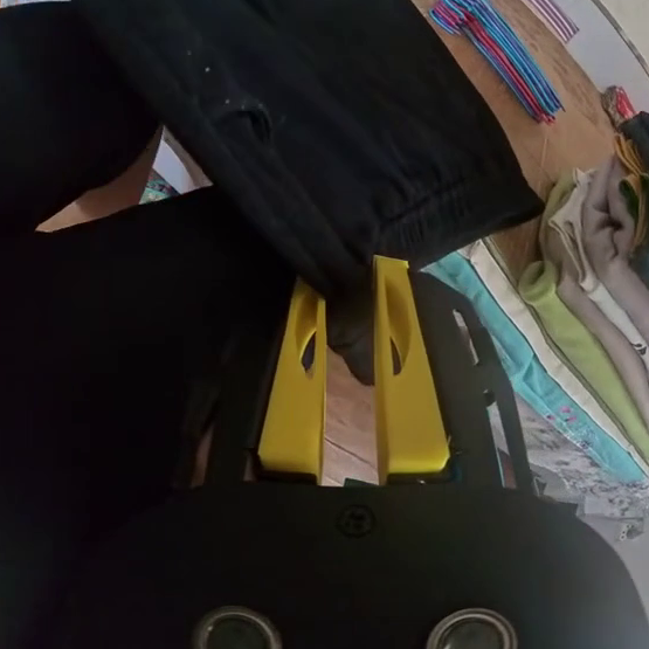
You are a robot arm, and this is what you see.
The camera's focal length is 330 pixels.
Q: distance between the surface at (623, 433) and the surface at (559, 437) in cm? Roughly is fine. Tell me briefly. Looks like 15 cm.
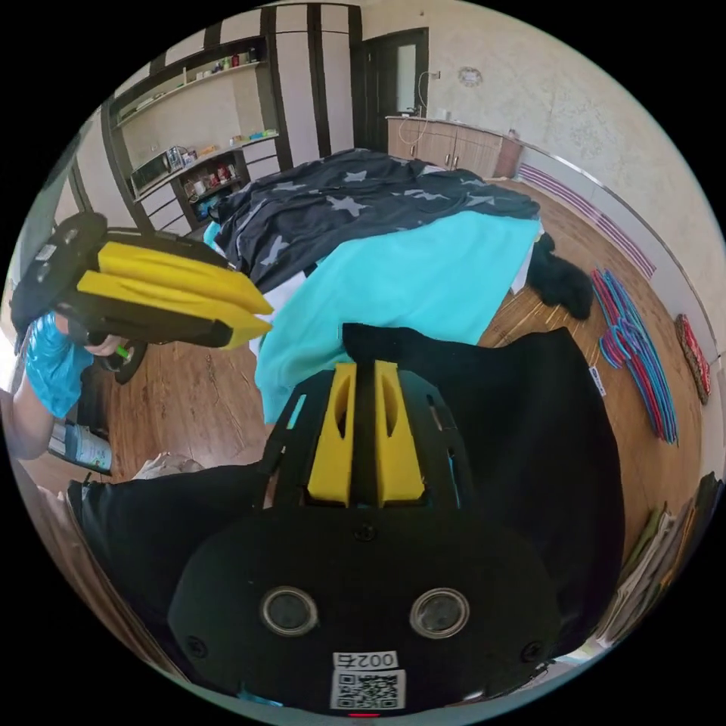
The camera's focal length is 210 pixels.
Q: distance between the surface at (476, 333) and the surface at (452, 222) in cm? Roughly is fine. Tell me briefly. Looks like 21 cm.
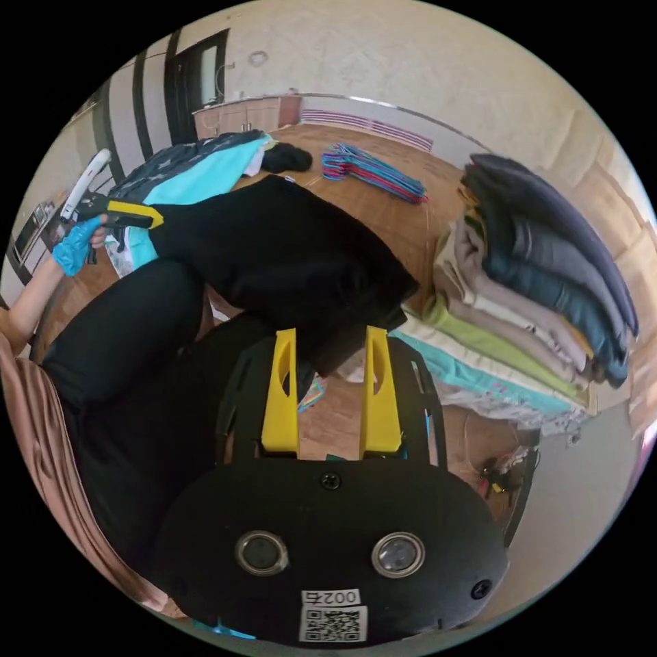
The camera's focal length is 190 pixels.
Q: distance between the surface at (502, 330) and the surface at (487, 434) in cm? Roughly is fine. Tell me briefly. Looks like 109 cm.
